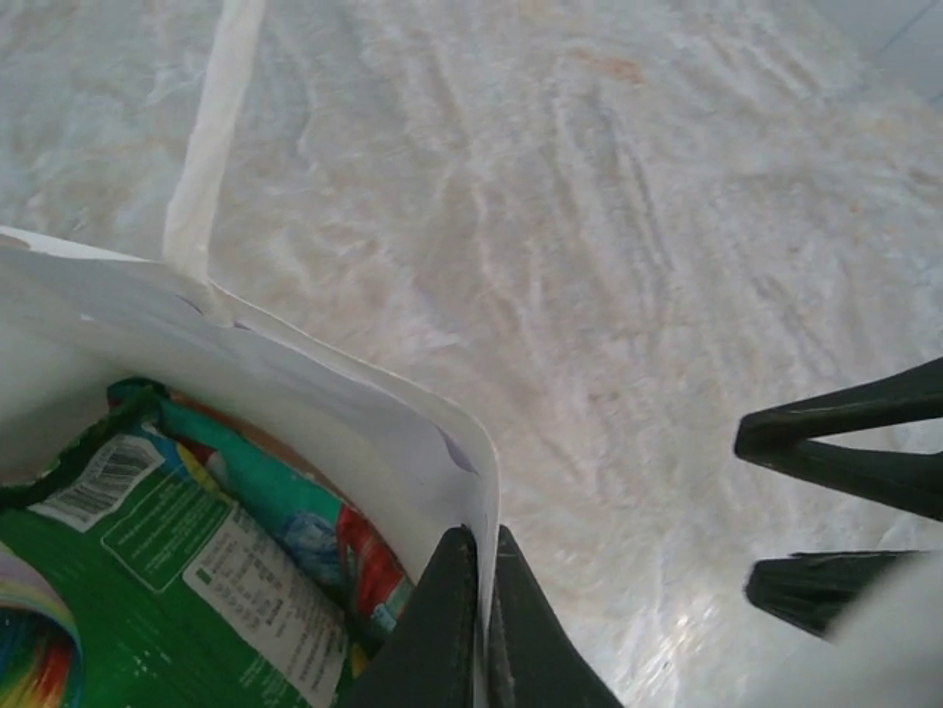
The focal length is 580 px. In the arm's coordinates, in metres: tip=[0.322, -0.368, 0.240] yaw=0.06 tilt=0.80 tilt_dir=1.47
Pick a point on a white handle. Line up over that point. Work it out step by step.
White handle: at (208, 148)
Going straight down, the gripper lands at: (477, 555)
Gap right in the picture ≈ -0.129 m
Gap up in the picture ≈ 0.232 m
Picture right, in the arm's axes = (cos(yaw), sin(yaw)) = (cos(0.06), sin(0.06)) = (0.998, 0.060)
Picture up, in the arm's axes = (-sin(yaw), cos(yaw)) = (-0.060, 0.998)
Move = gap right · picture right + gap up · picture up = -0.129 · (0.998, 0.060) + 0.232 · (-0.060, 0.998) = (-0.143, 0.224) m
Goal = tip + move = (0.322, -0.368) + (-0.143, 0.224) = (0.179, -0.144) m
Distance to move = √((-0.143)² + 0.224²) = 0.266 m
Lined up to begin with (within 0.02 m)? 0.266 ≥ 0.02, so no
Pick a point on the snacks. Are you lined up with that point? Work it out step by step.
Snacks: at (164, 561)
Going straight down, the gripper lands at: (477, 555)
Gap right in the picture ≈ -0.076 m
Gap up in the picture ≈ -0.003 m
Picture right, in the arm's axes = (cos(yaw), sin(yaw)) = (cos(0.06), sin(0.06)) = (0.998, 0.060)
Picture up, in the arm's axes = (-sin(yaw), cos(yaw)) = (-0.060, 0.998)
Move = gap right · picture right + gap up · picture up = -0.076 · (0.998, 0.060) + (-0.003) · (-0.060, 0.998) = (-0.076, -0.008) m
Goal = tip + move = (0.322, -0.368) + (-0.076, -0.008) = (0.246, -0.376) m
Distance to move = √((-0.076)² + (-0.008)²) = 0.076 m
Lined up (within 0.02 m)? 0.076 ≥ 0.02, so no
